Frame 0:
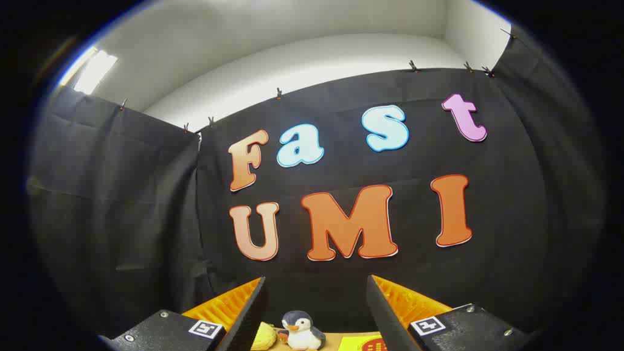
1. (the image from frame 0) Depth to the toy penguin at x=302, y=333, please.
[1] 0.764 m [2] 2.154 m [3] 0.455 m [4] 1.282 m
[3] 0.455 m
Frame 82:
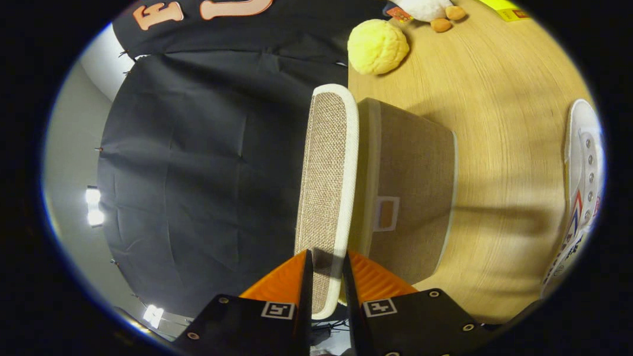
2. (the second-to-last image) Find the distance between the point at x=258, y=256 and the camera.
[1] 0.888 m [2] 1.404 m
[1] 0.888 m
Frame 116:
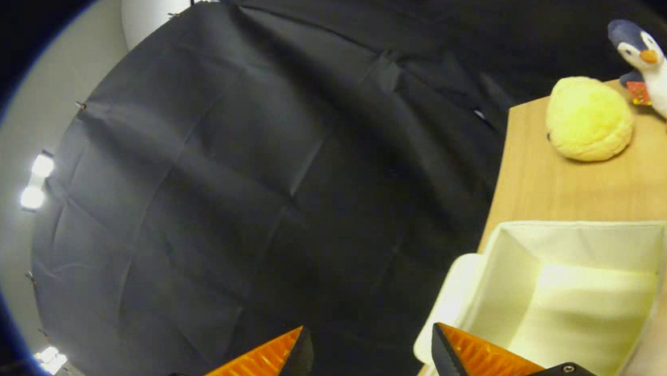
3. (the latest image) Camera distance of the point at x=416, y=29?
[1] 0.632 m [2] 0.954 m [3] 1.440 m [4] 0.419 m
[1] 0.632 m
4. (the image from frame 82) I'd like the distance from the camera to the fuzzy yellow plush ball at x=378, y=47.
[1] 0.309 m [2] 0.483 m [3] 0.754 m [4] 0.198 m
[1] 0.309 m
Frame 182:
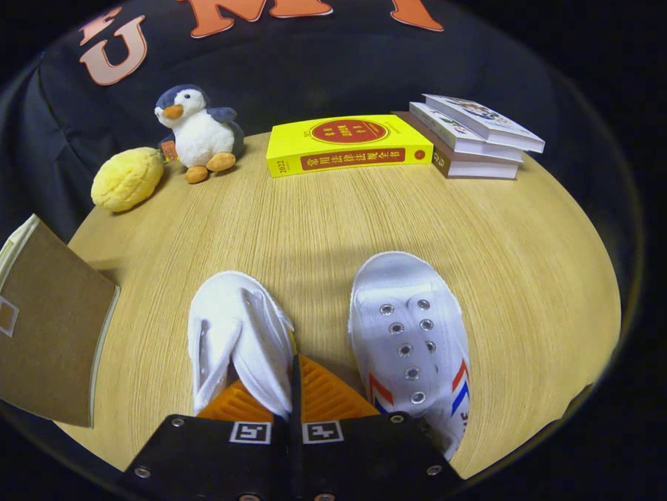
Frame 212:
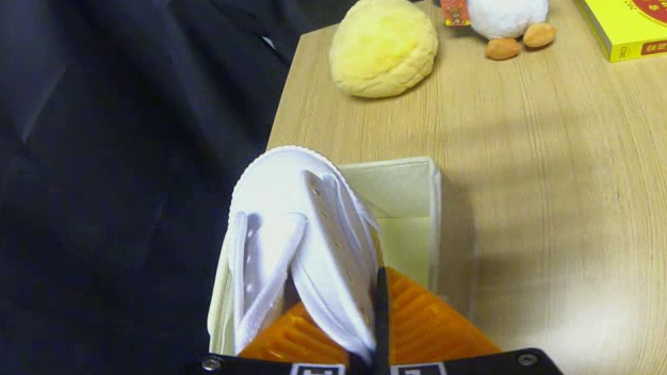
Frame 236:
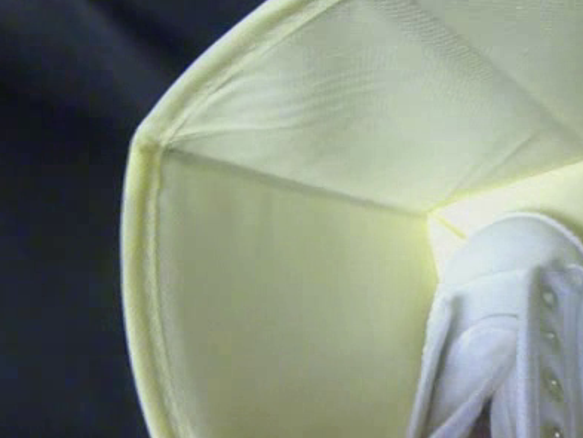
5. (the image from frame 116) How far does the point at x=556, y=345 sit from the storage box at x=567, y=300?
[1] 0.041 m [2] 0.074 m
[2] 0.074 m
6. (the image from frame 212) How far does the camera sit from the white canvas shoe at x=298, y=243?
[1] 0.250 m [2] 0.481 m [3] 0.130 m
[3] 0.130 m
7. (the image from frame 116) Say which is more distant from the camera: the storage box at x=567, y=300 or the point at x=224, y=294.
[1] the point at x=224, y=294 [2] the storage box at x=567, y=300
[1] the point at x=224, y=294
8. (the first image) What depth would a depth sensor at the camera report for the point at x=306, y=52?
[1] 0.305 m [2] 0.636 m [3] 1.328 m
[3] 1.328 m
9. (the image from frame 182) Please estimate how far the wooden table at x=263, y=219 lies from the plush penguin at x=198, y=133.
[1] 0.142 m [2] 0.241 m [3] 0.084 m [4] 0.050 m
[2] 0.241 m
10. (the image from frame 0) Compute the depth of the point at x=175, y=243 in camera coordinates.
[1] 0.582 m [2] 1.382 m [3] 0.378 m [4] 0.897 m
[4] 0.897 m
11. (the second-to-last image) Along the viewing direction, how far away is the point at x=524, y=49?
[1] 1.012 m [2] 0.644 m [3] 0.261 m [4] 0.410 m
[4] 0.410 m
